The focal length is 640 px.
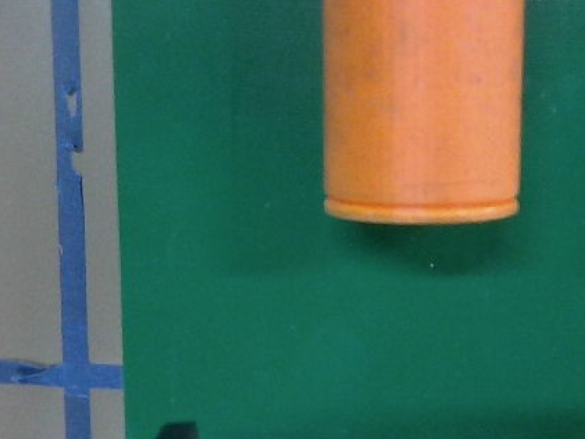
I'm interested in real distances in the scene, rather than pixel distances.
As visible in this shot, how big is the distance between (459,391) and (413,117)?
8.4 centimetres

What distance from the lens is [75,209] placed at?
252mm

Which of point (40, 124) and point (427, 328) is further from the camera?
point (40, 124)

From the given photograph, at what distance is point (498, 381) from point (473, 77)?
0.09 m

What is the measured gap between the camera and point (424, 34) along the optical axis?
132mm

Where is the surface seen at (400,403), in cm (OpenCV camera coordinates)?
(3.0, 5.2, 18.0)

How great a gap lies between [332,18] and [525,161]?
6.5 cm

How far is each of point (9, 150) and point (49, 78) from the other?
0.03 metres

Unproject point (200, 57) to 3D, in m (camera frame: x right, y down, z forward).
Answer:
(-0.024, -0.042, 0.168)

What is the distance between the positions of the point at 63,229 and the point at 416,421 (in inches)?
5.96

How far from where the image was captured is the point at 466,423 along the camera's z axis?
7.05 inches

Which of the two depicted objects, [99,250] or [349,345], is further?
[99,250]

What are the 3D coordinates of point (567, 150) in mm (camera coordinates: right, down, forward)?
(73, -18, 164)

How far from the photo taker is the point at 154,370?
0.18 metres

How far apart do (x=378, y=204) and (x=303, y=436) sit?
7.9 cm

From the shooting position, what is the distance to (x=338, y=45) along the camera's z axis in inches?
5.62

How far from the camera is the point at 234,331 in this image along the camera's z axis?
7.08 inches

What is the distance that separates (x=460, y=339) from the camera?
17.5 centimetres

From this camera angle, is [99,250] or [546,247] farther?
[99,250]

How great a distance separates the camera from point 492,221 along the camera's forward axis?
16.9 centimetres

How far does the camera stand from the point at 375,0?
0.439 ft
